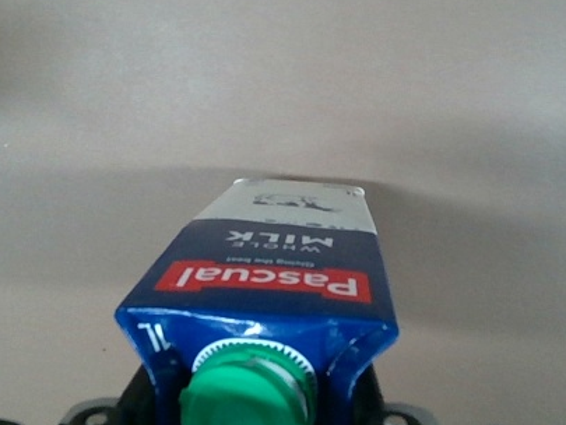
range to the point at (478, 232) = 15 inches
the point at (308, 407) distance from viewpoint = 5 inches
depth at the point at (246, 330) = 5 inches
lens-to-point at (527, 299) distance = 15 inches
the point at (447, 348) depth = 15 inches
